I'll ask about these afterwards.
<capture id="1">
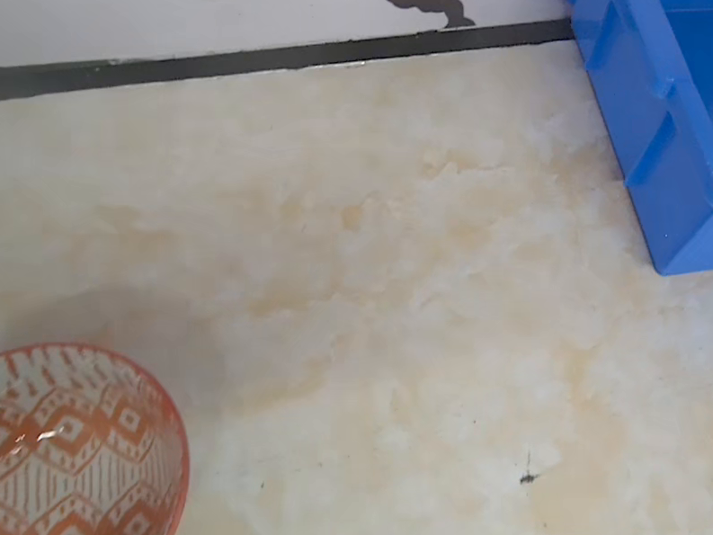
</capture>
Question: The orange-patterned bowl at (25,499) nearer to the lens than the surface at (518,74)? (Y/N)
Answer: Y

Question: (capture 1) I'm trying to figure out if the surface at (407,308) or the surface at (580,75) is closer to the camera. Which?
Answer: It looks like the surface at (407,308) is nearer.

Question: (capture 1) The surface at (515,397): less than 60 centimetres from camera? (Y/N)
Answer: Y

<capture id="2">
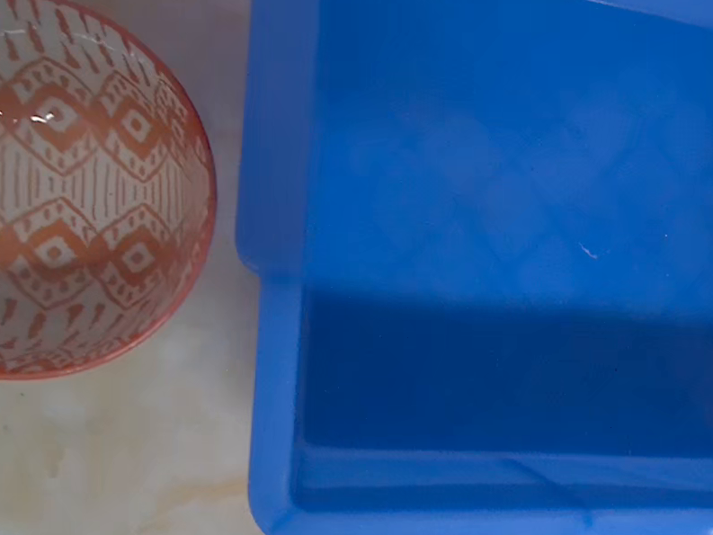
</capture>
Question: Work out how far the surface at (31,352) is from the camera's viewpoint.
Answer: Depth: 22.0 centimetres.

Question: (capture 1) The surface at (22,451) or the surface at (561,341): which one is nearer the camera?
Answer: The surface at (22,451), by the look of it.

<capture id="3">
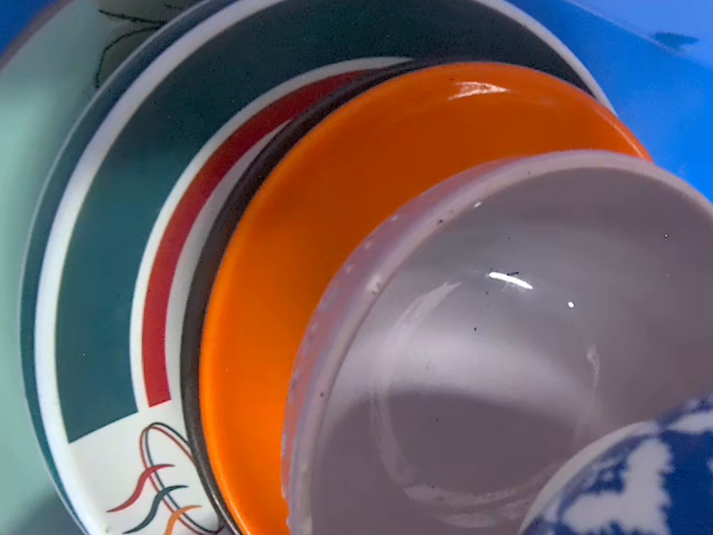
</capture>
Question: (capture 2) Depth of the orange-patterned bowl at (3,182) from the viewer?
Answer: It's roughly 25.8 centimetres from the lens.

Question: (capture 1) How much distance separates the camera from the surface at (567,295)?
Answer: Looks like 36.4 centimetres.

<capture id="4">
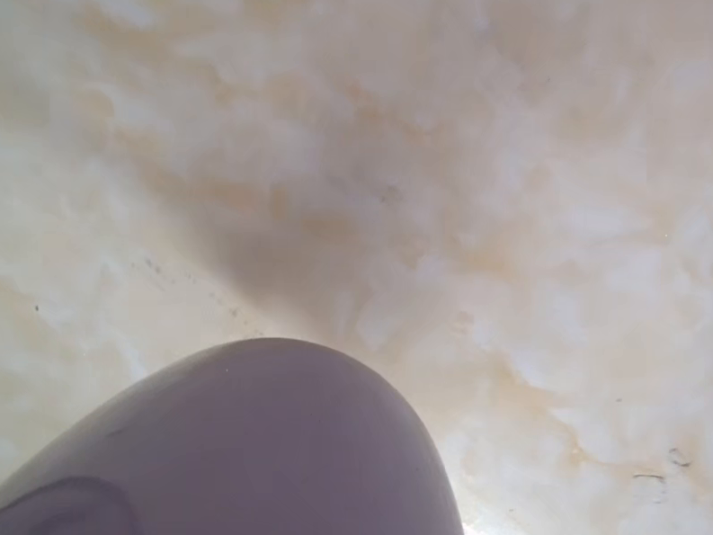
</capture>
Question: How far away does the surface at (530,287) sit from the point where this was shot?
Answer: The surface at (530,287) sits about 20.1 centimetres away.

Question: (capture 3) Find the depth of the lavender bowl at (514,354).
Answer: 15.0 centimetres from the camera.

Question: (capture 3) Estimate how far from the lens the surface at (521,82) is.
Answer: Estimated at 15.2 centimetres.

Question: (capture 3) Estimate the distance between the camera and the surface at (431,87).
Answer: Depth: 14.7 centimetres.

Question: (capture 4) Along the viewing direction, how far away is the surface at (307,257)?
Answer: About 21.0 centimetres from the camera.

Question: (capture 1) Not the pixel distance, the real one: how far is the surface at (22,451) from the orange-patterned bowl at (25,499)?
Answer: About 2.1 centimetres.

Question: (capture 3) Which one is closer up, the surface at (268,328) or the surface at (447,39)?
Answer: The surface at (268,328) is in front.

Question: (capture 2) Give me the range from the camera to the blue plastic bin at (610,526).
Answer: Maybe 18.3 centimetres.

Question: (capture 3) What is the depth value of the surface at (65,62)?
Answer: Estimated at 14.8 centimetres.

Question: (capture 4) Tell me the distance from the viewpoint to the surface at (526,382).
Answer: About 20.5 centimetres.

